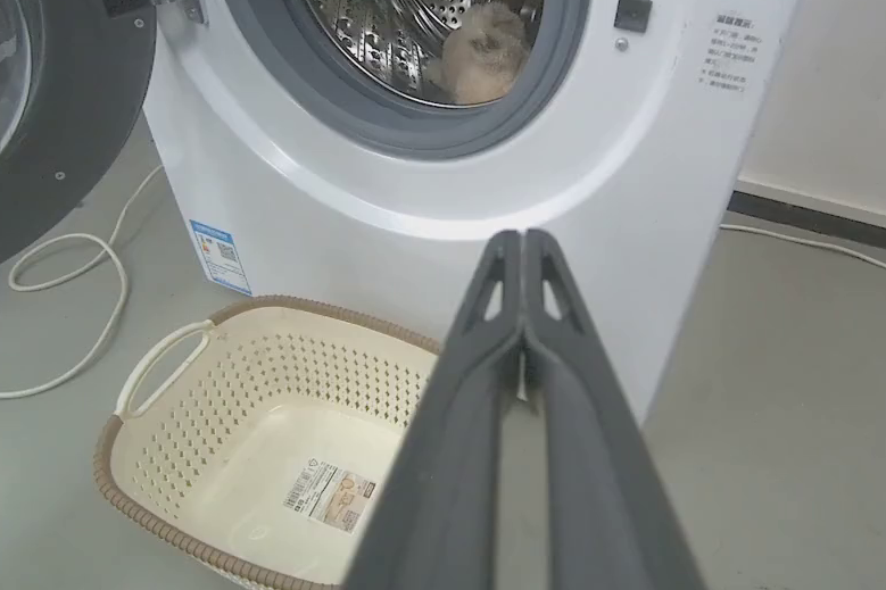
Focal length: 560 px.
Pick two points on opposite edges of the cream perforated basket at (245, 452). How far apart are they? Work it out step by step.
Actual span: about 25.1 cm
Endpoints: (201, 560), (308, 301)
Apparent span = sqrt((308 - 201)^2 + (560 - 301)^2) = 280 px
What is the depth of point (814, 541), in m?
0.566
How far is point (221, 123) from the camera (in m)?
0.573
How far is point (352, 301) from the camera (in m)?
0.660
